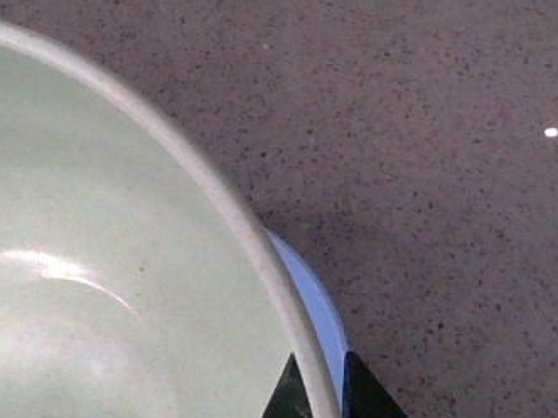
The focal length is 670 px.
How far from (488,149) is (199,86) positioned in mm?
144

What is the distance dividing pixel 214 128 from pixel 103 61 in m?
0.074

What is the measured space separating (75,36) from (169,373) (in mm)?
270

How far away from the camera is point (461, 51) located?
13.50 inches

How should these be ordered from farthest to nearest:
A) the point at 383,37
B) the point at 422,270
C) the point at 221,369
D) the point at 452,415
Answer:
the point at 383,37, the point at 422,270, the point at 452,415, the point at 221,369

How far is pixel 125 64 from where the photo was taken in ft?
1.136

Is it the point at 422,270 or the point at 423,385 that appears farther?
the point at 422,270

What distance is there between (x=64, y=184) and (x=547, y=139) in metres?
0.260

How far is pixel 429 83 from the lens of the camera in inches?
13.23

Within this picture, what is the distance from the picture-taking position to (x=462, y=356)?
0.279 metres

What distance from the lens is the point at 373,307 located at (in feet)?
0.947

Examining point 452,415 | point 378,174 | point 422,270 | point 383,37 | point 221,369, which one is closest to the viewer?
point 221,369

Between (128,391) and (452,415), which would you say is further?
(452,415)

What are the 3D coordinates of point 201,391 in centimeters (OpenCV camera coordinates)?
(-1.5, 3.5, 12.7)

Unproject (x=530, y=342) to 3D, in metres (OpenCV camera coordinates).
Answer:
(0.104, 0.056, 0.281)

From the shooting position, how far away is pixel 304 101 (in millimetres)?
333

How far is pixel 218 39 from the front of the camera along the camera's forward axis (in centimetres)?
35.0

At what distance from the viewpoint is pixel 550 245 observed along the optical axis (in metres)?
0.299

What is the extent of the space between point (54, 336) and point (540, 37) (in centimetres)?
29.6

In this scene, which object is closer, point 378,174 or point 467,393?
point 467,393

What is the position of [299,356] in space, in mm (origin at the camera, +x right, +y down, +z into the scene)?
(2, 18, 84)

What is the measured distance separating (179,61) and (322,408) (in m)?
0.288

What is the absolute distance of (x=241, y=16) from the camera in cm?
35.7
